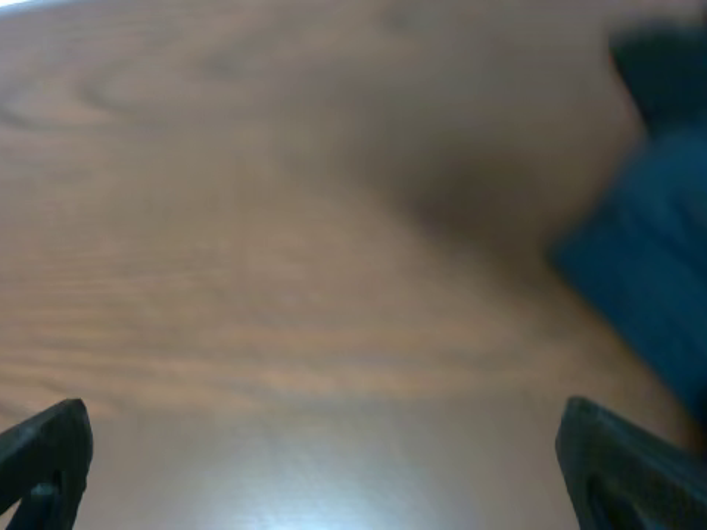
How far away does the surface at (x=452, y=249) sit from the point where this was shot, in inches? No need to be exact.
12 inches.
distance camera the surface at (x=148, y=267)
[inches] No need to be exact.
Estimated at 12 inches.
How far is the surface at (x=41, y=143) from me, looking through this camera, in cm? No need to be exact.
35 centimetres, roughly.
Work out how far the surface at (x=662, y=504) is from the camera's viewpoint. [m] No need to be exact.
It's 0.07 metres away.
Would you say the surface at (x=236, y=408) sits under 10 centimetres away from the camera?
No
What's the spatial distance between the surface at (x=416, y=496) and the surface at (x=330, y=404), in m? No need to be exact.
About 0.07 metres.
